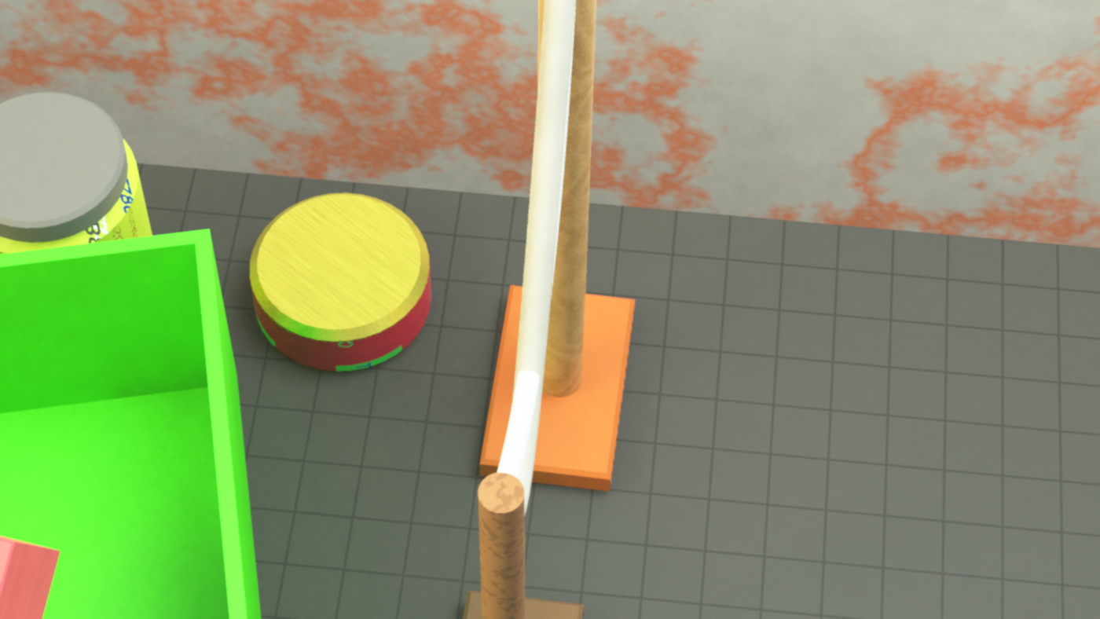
Need to know if the spot at pixel (33, 129) is further from the camera than the spot at pixel (543, 210). Yes or no?
yes

Need to know if the spot at pixel (115, 250) is further from the camera than the spot at pixel (758, 210). Yes or no?
no

i need the depth for the spot at pixel (693, 449)
Use millimetres. Leave out the unit.
1133

What distance is the can located at (341, 282) from the camera at, in millimetres? Leave out the unit.
1141

How far is the spot at pixel (309, 299) from me, looking through this camera, in millimetres? Leave out the unit.
1135

Depth of the spot at pixel (193, 566) from the viewer, in millimetres? Leave out the unit.
1094

Tell me the distance between the spot at pixel (115, 250) and the can located at (341, 282). Use millimetres. Leave out the unit.
130

How far is the spot at pixel (758, 210) away from the spot at pixel (543, 210), in millimetres? Leave out the unit.
806

